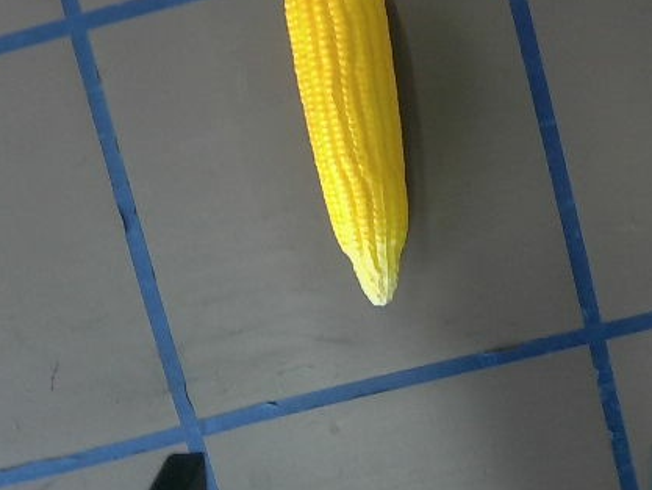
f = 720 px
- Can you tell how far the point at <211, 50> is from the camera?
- approximately 0.400 metres
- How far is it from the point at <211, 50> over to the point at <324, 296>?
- approximately 0.152 metres
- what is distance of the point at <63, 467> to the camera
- approximately 0.446 metres
